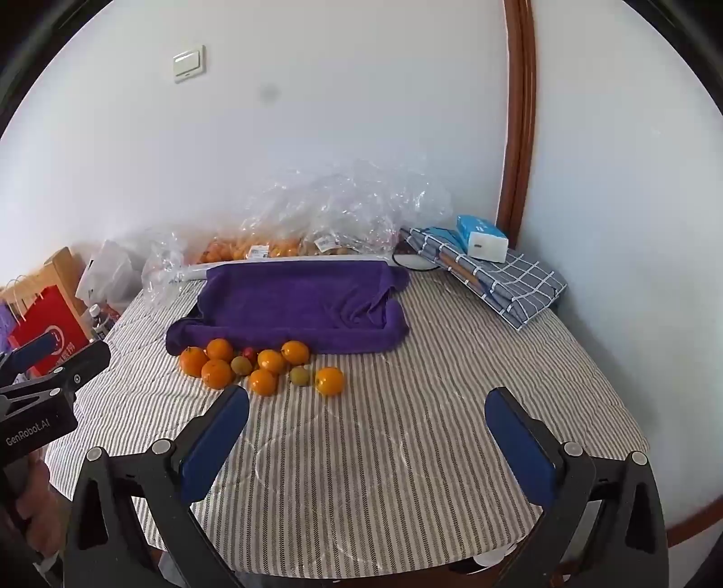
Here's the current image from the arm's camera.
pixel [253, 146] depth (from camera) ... 0.54 m
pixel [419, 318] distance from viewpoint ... 0.44 m
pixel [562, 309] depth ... 0.51 m
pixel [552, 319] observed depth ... 0.43 m
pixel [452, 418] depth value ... 0.29 m
